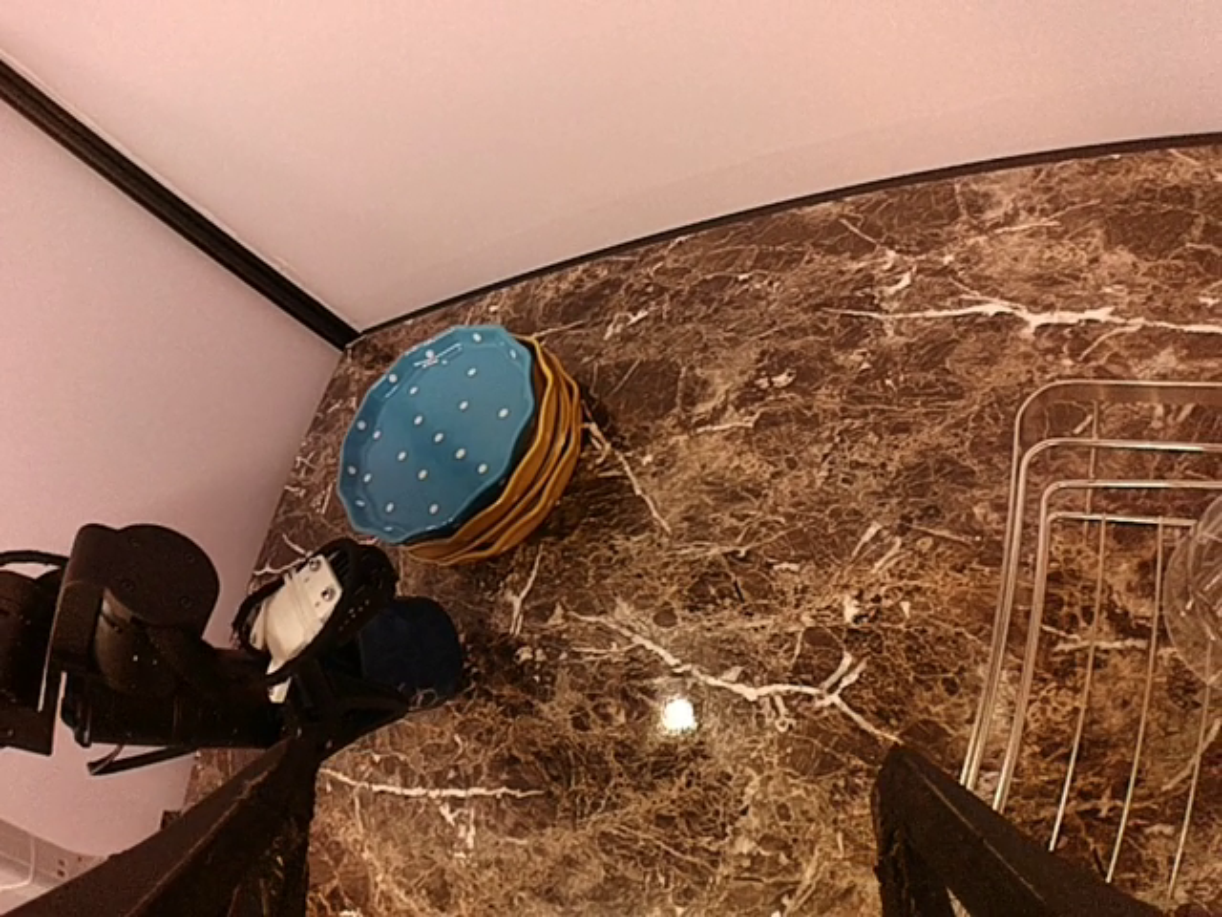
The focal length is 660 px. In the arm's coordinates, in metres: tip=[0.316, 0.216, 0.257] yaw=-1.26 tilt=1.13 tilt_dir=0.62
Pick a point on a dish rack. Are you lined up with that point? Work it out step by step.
Dish rack: at (1096, 726)
Going straight down, the gripper lands at: (878, 808)
Gap right in the picture ≈ 0.111 m
Gap up in the picture ≈ 0.013 m
Picture right, in the arm's axes = (cos(yaw), sin(yaw)) = (cos(-1.26), sin(-1.26)) = (0.306, -0.952)
Picture up, in the arm's axes = (-sin(yaw), cos(yaw)) = (0.952, 0.306)
Move = gap right × picture right + gap up × picture up = 0.111 × (0.306, -0.952) + 0.013 × (0.952, 0.306) = (0.046, -0.102) m
New position = tip + move = (0.316, 0.216) + (0.046, -0.102) = (0.362, 0.114) m
Length of the move = √(0.046² + (-0.102)²) = 0.112 m
Lined up (within 0.02 m)? 0.112 ≥ 0.02, so no
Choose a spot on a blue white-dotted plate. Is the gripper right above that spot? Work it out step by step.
Blue white-dotted plate: at (434, 440)
Going straight down, the gripper lands at: (878, 808)
Gap right in the picture ≈ -0.275 m
Gap up in the picture ≈ 0.291 m
Picture right, in the arm's axes = (cos(yaw), sin(yaw)) = (cos(-1.26), sin(-1.26)) = (0.306, -0.952)
Picture up, in the arm's axes = (-sin(yaw), cos(yaw)) = (0.952, 0.306)
Move = gap right × picture right + gap up × picture up = -0.275 × (0.306, -0.952) + 0.291 × (0.952, 0.306) = (0.193, 0.351) m
New position = tip + move = (0.316, 0.216) + (0.193, 0.351) = (0.509, 0.567) m
Length of the move = √(0.193² + 0.351²) = 0.401 m
Lined up (within 0.02 m)? 0.401 ≥ 0.02, so no
